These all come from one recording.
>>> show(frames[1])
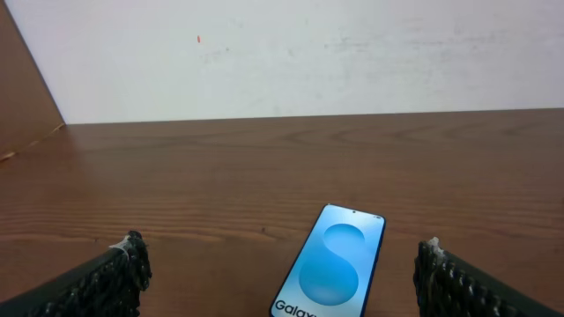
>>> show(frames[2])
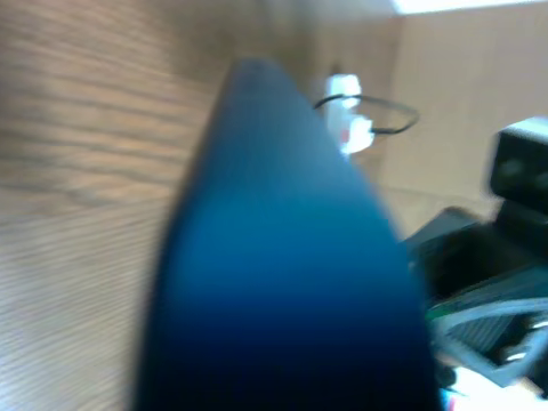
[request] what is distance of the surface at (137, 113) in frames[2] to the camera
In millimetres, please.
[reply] 244
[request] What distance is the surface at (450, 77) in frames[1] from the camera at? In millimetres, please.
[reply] 572
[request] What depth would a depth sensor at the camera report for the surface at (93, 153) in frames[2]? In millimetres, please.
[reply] 219
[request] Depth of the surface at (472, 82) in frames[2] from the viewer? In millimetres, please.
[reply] 820
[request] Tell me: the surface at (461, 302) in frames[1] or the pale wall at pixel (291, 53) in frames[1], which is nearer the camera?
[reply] surface at (461, 302) in frames[1]
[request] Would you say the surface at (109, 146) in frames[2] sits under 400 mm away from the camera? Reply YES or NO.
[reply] YES
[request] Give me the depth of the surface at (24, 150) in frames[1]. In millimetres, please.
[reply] 562
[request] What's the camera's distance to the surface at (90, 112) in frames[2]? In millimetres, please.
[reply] 212
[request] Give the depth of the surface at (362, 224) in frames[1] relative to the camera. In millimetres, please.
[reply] 323
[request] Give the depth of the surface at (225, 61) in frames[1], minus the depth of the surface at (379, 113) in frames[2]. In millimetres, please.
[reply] -260
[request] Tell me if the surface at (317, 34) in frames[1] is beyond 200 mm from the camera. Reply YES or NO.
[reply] YES
